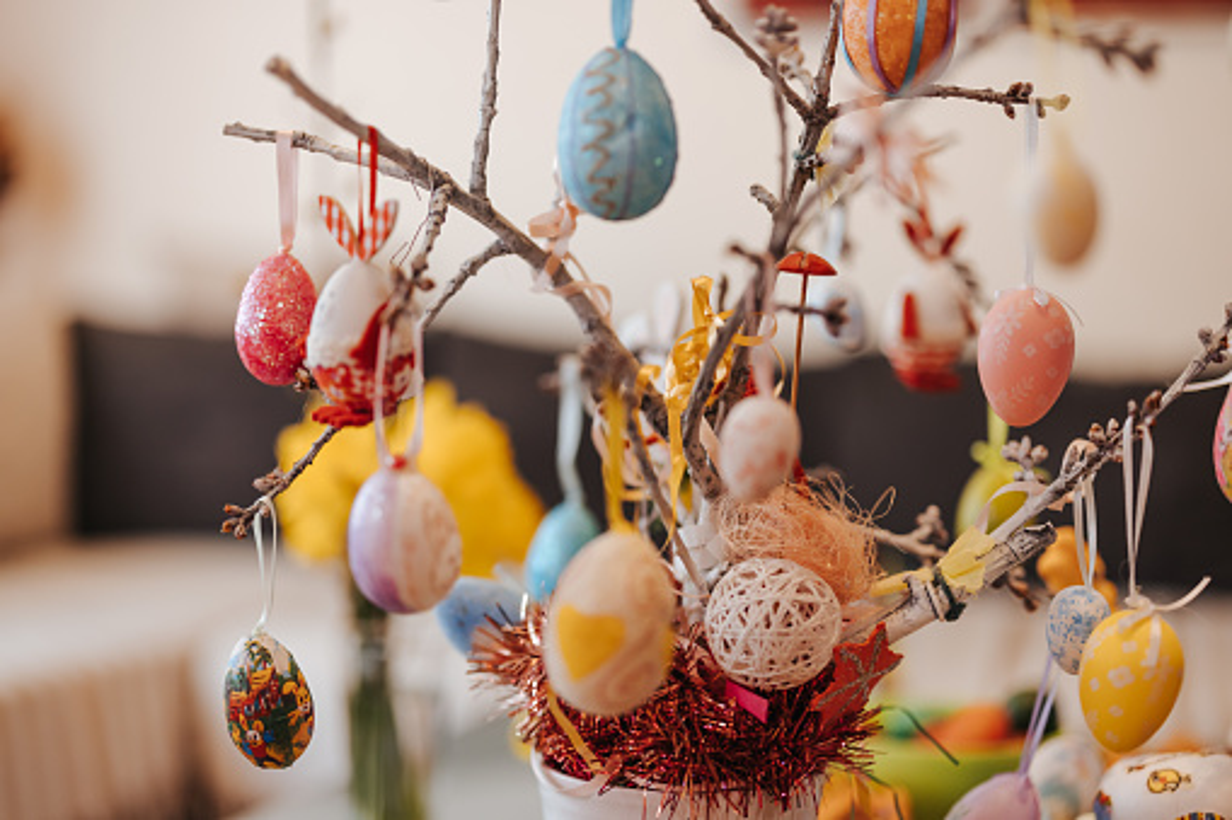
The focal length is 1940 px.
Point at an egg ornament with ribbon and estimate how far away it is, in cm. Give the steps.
Pixel: (611, 625)
Edge pixels: (594, 712), (630, 530)
Apparent span = √((630 − 594)² + (712 − 530)²) = 186 px
Physical span ≈ 6.1 cm
Distance = focal length × physical span ÷ apparent span = 1940 × 6.1 ÷ 186 = 63.6 cm
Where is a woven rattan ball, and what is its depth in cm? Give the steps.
Pixel: (773, 625)
Edge pixels: (707, 613), (836, 634)
Apparent span = √((836 − 707)² + (634 − 613)²) = 131 px
Physical span ≈ 4.7 cm
Distance = focal length × physical span ÷ apparent span = 1940 × 4.7 ÷ 131 = 69.6 cm
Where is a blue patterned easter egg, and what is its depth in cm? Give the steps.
Pixel: (616, 136)
Edge pixels: (616, 218), (618, 49)
Apparent span = √((618 − 616)² + (218 − 49)²) = 169 px
Physical span ≈ 5.7 cm
Distance = focal length × physical span ÷ apparent span = 1940 × 5.7 ÷ 169 = 65.4 cm
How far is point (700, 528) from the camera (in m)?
0.752
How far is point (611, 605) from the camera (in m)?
0.633
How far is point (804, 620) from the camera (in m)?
0.692
